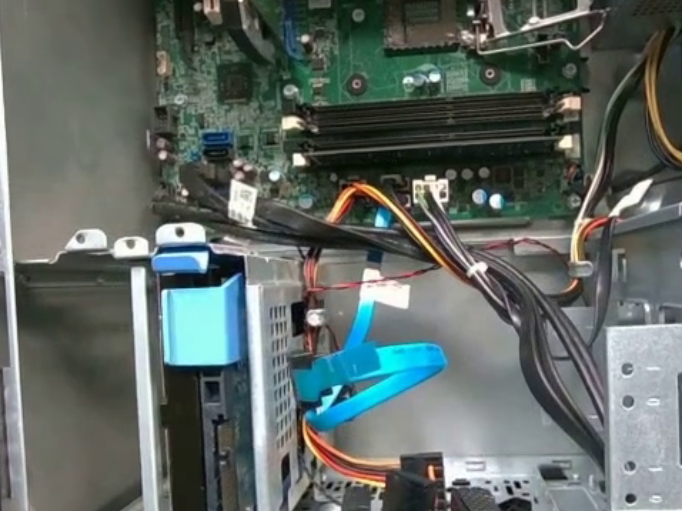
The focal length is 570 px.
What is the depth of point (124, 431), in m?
0.288
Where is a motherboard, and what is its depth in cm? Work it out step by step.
Location: (318, 67)
Opposite edges: (160, 84), (584, 84)
Apparent span = 584 - 160 = 424 px
Real span ≈ 24.3 cm
Distance = focal length · real span / apparent span = 570 · 24.3 / 424 = 32.7 cm
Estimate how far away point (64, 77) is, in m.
0.253
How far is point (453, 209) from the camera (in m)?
0.317
